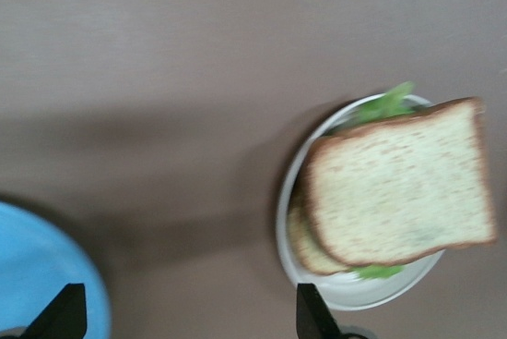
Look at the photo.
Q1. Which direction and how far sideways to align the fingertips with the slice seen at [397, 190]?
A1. Right: 146 millimeters

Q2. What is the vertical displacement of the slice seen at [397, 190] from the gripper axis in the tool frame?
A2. Up: 27 millimeters

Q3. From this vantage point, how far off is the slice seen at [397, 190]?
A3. ~265 millimeters

